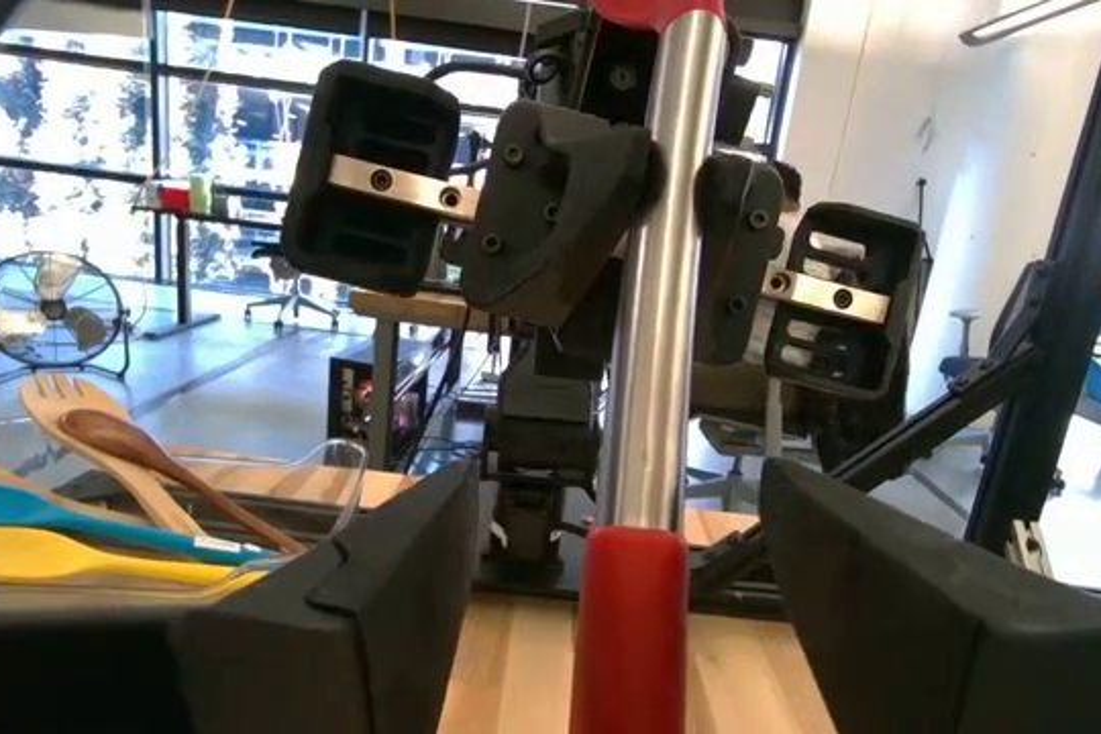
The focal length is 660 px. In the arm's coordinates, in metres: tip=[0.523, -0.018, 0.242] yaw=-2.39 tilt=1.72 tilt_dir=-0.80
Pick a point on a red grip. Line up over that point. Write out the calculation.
Red grip: at (633, 633)
Spot straight below the gripper: (628, 488)
Gap right in the image ≈ 0.000 m
Gap up in the image ≈ -0.022 m
Image right, in the arm's axes = (cos(yaw), sin(yaw)) = (cos(-2.39), sin(-2.39)) = (-0.731, -0.683)
Image up, in the arm's axes = (-sin(yaw), cos(yaw)) = (0.683, -0.731)
Move = gap right × image right + gap up × image up = 0.000 × (-0.731, -0.683) + (-0.022) × (0.683, -0.731) = (-0.015, 0.016) m
New position = tip + move = (0.523, -0.018) + (-0.015, 0.016) = (0.508, -0.002) m
Distance to move = √((-0.015)² + 0.016²) = 0.022 m
Lined up before the move (within 0.02 m)? 0.022 ≥ 0.02, so no
